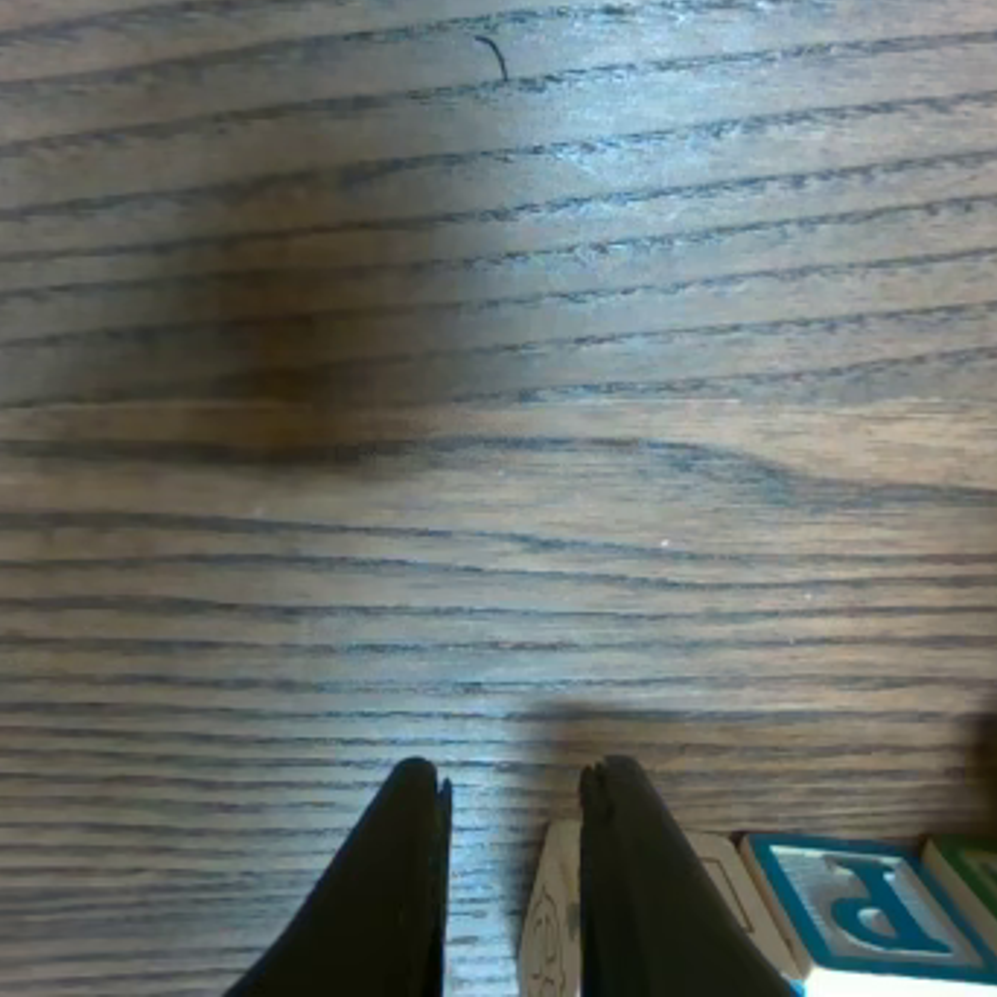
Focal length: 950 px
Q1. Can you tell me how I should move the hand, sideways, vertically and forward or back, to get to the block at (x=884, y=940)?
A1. 52 mm right / 40 mm down / 16 mm forward

